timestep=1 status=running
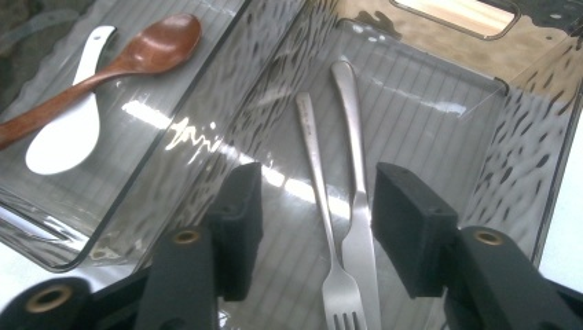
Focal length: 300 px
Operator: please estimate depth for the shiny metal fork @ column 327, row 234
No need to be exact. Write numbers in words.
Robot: Twenty centimetres
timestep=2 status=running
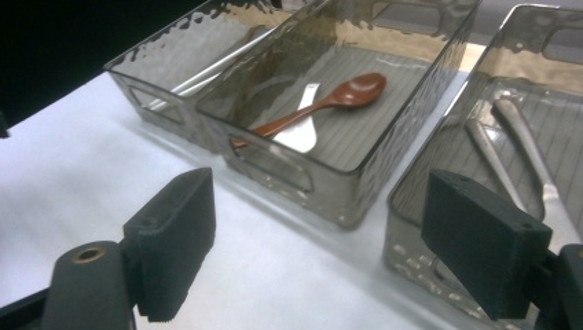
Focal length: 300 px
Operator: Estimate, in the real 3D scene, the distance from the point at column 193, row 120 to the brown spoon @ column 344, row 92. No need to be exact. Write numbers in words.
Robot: Sixteen centimetres
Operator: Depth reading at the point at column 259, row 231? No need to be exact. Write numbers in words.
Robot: Twenty-five centimetres
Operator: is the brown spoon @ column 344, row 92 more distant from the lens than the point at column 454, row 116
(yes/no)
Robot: Yes
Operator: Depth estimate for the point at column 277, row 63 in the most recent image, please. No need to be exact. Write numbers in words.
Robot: Thirty-four centimetres
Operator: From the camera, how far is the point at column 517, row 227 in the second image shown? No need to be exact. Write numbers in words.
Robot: Seven centimetres
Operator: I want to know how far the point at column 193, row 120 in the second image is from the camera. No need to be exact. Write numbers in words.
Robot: Twenty-nine centimetres
